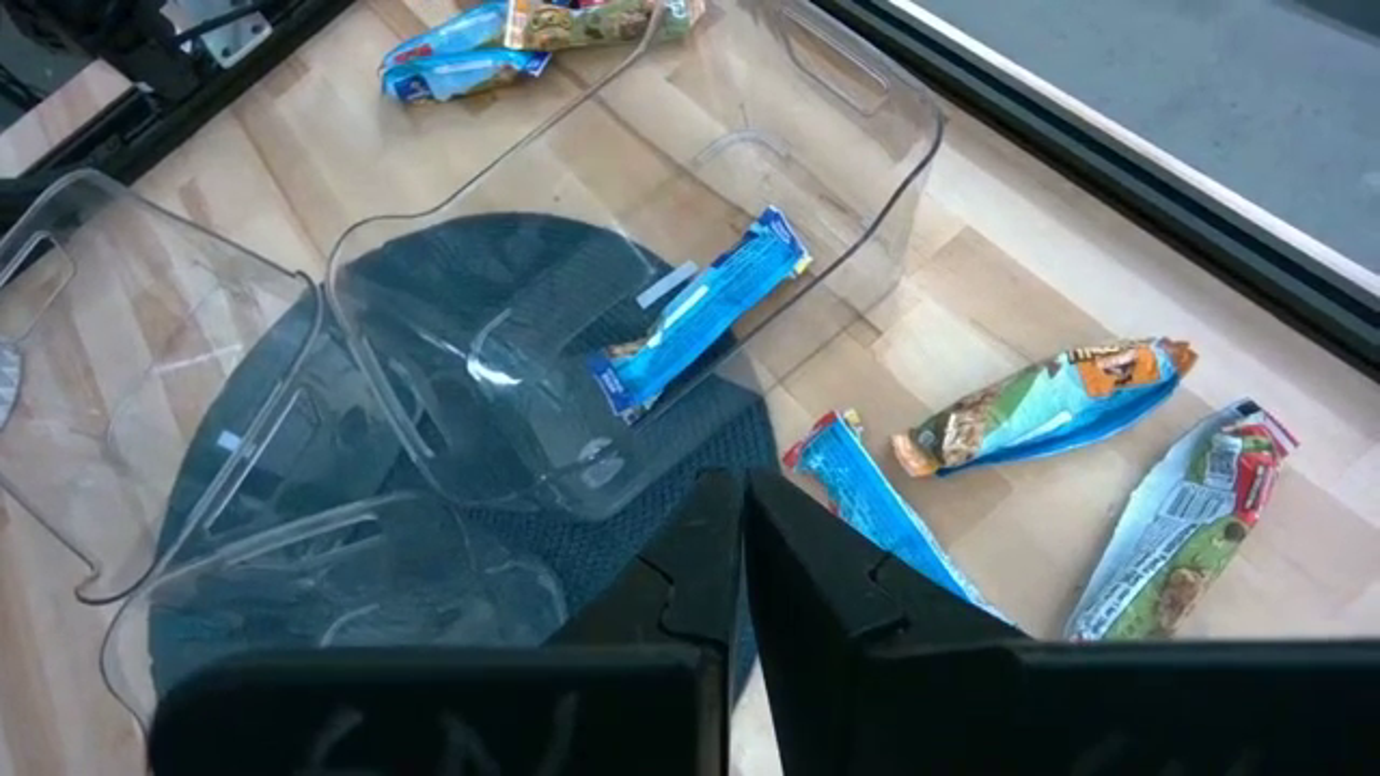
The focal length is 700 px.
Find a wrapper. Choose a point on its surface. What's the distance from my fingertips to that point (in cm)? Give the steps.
Where the fingertips would meet: at (754, 506), depth ~ 10.9 cm
Wrapper: at (1081, 395), depth ~ 30.7 cm
Forward = object depth - fingertip depth = 30.7 - 10.9 = 19.8 cm
Right of the fingertips ~ 16.3 cm
Down from the fingertips ~ -1.5 cm
Total distance = sqrt(forward**2 + right**2 + down**2) = sqrt(19.8**2 + 16.3**2 + (-1.5)**2) = 25.7 cm
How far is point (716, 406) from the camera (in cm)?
36.6
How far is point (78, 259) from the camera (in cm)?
55.1
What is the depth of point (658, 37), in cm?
46.5
